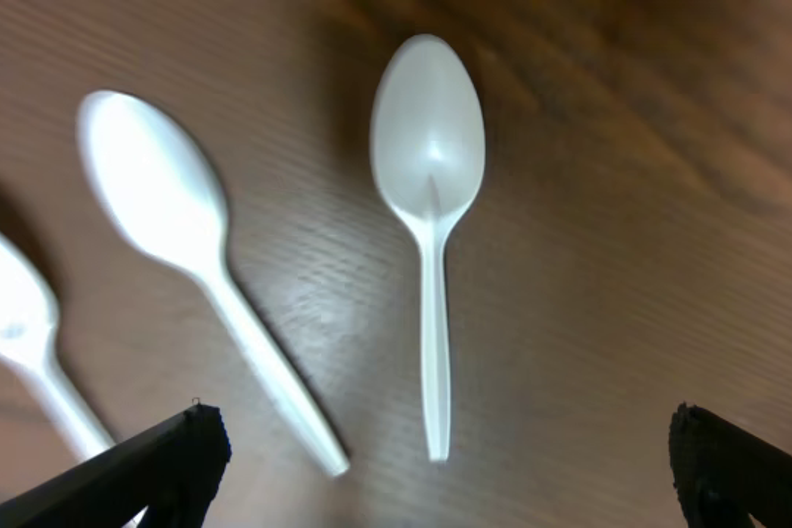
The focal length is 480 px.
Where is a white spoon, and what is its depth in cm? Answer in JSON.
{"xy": [427, 131], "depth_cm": 16.0}
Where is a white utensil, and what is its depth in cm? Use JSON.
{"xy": [13, 305], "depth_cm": 17.1}
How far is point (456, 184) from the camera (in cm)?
16.8
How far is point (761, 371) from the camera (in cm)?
20.8
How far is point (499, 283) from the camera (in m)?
0.19
